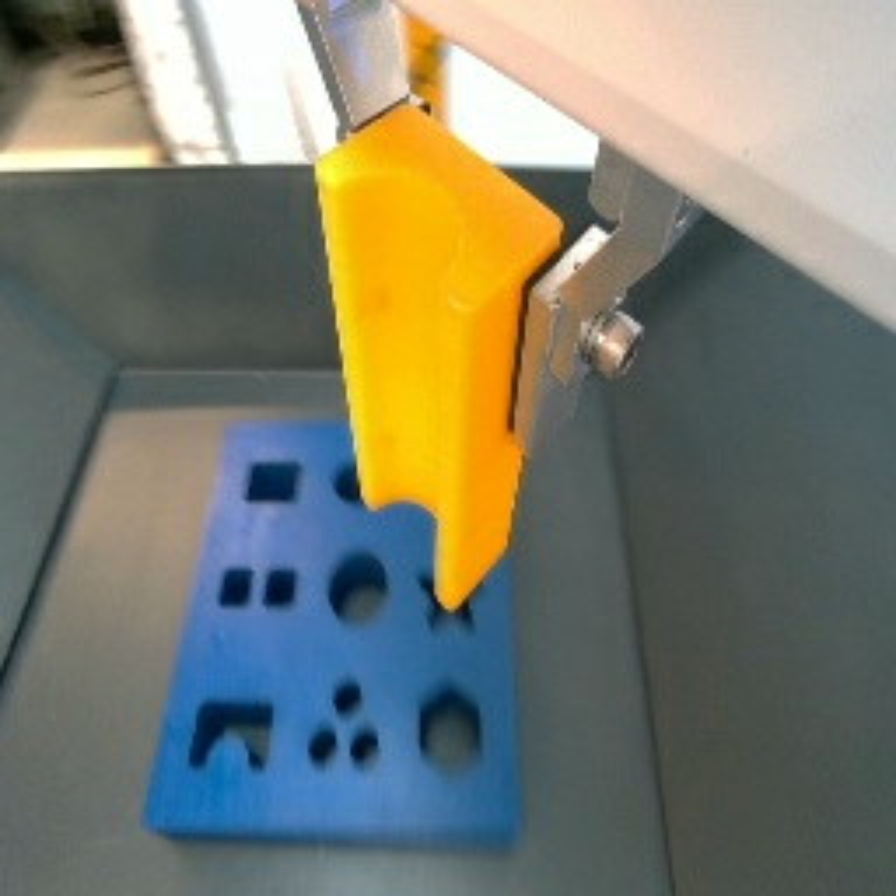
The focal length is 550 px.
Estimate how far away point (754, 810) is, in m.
0.320
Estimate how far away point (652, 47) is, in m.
0.069
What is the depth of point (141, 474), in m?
0.493
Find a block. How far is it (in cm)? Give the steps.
Position in the image: (323, 687)
Edges: (188, 625), (509, 639)
Apparent size = sqrt((509 - 188)^2 + (639 - 625)^2) = 321 px
Actual size: about 22.3 cm
Distance from the camera = focal length * actual size / apparent size = 550 * 22.3 / 321 = 38.2 cm
